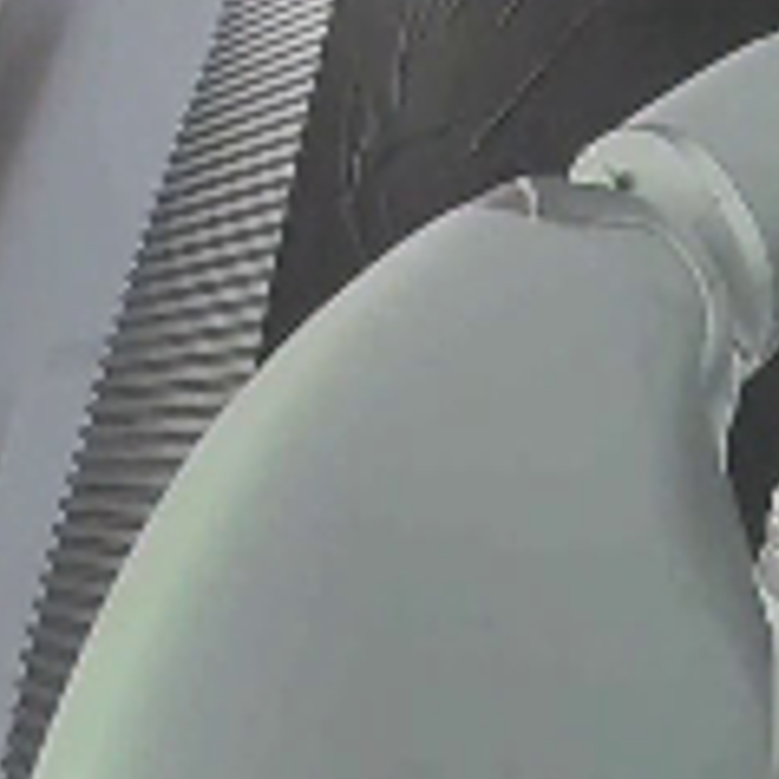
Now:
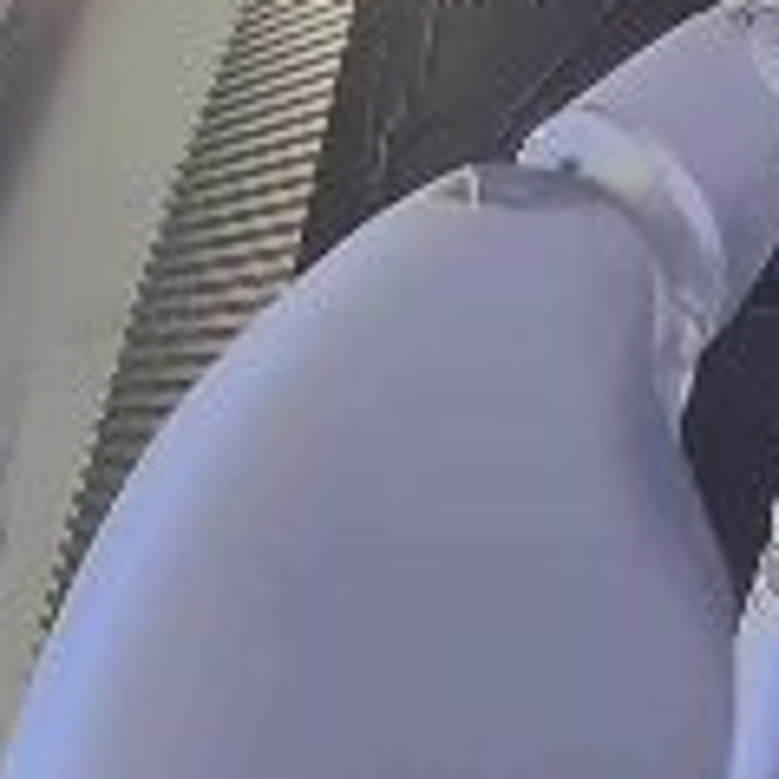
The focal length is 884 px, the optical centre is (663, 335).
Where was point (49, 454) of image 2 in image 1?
[28, 486]
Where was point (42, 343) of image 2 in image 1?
[21, 374]
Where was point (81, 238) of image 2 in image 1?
[58, 268]
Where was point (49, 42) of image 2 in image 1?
[24, 73]
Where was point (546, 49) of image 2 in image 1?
[515, 68]
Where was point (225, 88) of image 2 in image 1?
[200, 115]
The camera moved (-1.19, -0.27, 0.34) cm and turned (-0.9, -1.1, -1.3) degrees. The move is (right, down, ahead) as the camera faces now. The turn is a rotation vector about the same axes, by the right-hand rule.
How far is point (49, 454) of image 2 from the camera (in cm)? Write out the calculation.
In image 1: (28, 486)
Lens distortion: too large to triangulate
Estimated depth ≈ 136.2 cm
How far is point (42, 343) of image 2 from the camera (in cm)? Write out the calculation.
In image 1: (21, 374)
Lens distortion: too large to triangulate
Estimated depth ≈ 148.2 cm
